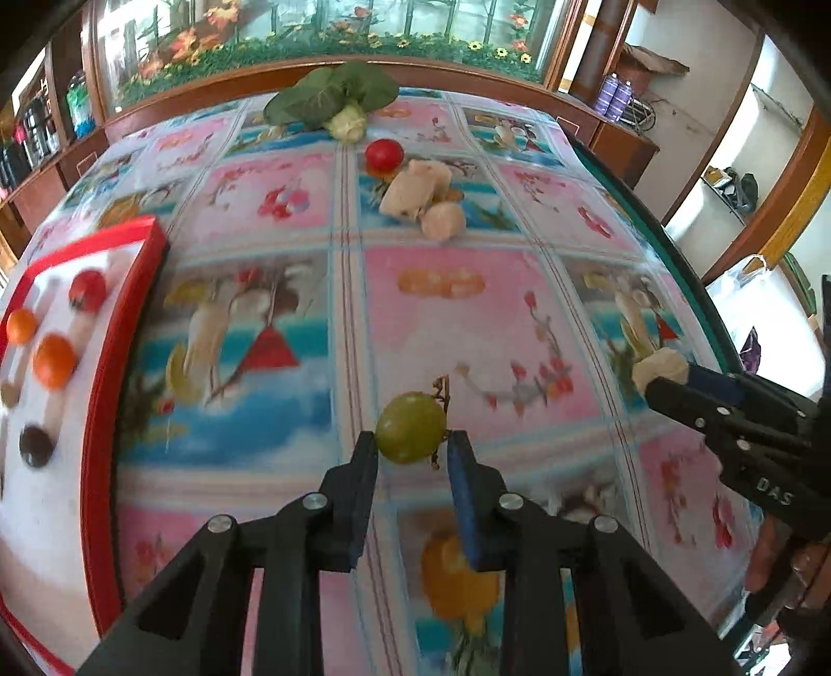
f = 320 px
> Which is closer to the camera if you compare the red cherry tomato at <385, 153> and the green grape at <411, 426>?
the green grape
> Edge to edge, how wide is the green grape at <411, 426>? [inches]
0.9 in
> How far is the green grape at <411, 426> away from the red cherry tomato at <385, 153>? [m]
0.227 m
